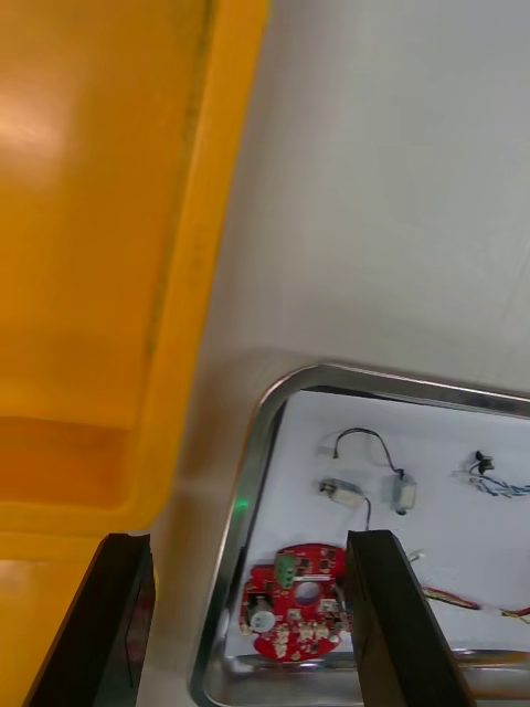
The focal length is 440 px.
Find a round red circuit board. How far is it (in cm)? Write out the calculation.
Position in the image: (304, 612)
Edge pixels: (242, 604), (337, 601)
Apparent span = √((337 - 242)² + (604 - 601)²) = 95 px
True span ≈ 6.8 cm
Distance = focal length · true span / apparent span = 440 · 6.8 / 95 = 31.5 cm
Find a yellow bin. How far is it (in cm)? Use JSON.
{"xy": [116, 158], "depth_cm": 20.9}
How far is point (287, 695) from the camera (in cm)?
30.5
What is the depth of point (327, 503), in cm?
28.8
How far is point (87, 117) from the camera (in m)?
0.202
